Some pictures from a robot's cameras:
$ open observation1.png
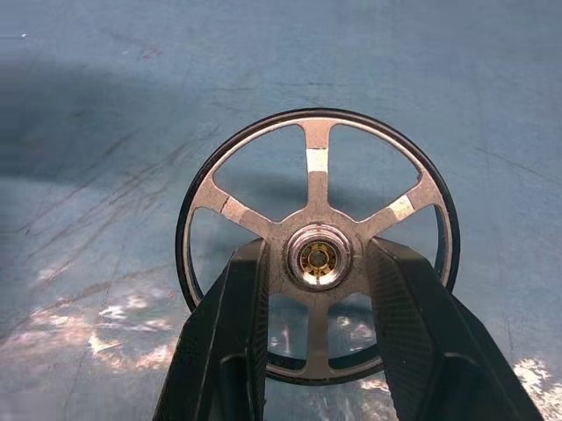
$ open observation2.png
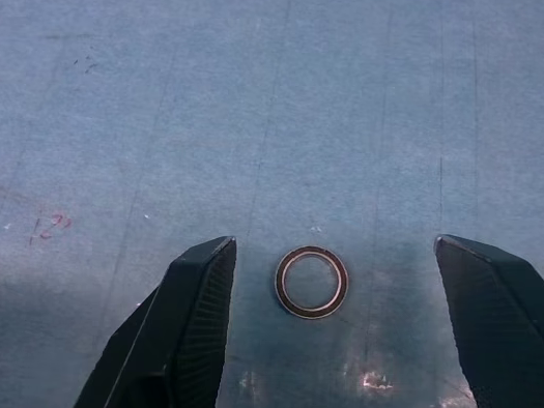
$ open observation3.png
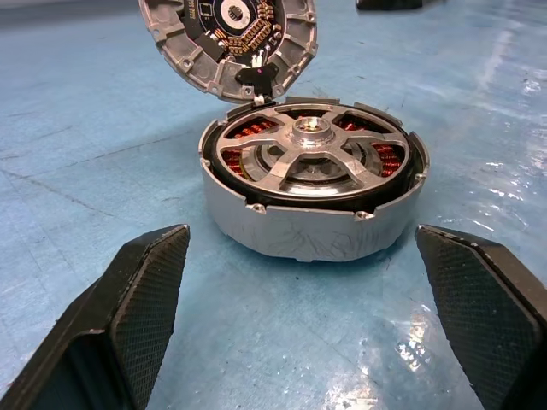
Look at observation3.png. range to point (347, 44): 360 millimetres
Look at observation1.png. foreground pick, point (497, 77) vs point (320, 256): point (320, 256)
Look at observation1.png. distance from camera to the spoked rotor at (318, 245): 96 millimetres
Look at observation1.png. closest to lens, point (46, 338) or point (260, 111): point (46, 338)
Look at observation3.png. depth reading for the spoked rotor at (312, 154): 131 millimetres
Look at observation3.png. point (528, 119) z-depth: 239 millimetres
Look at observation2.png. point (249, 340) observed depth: 115 millimetres
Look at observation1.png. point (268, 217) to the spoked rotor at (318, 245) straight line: 54 millimetres
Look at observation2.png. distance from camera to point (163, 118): 141 millimetres
